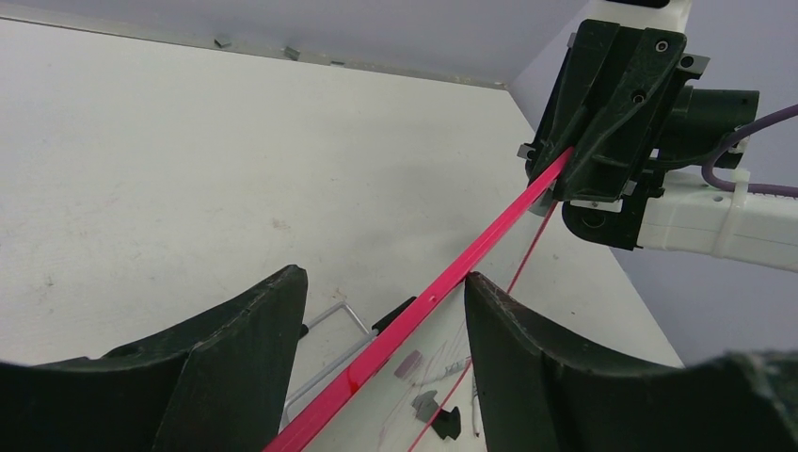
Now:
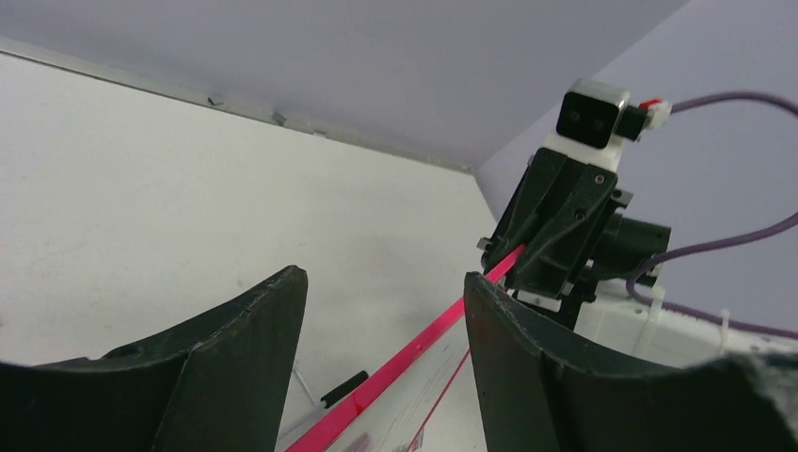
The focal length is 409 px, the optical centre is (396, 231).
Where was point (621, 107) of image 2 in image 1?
moved
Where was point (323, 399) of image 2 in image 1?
[374, 327]
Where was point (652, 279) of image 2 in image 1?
[736, 157]
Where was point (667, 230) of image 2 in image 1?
[754, 94]
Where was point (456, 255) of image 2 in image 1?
[499, 174]
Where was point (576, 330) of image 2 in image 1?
[642, 226]
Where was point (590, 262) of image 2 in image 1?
[655, 151]
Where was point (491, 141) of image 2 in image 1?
[524, 48]
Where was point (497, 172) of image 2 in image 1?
[532, 84]
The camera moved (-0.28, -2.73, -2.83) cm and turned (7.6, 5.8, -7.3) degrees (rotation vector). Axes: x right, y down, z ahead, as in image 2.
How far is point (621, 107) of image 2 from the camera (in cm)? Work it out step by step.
Same point in image 1: it moved, so can't triangulate
Estimated depth ≈ 28.0 cm
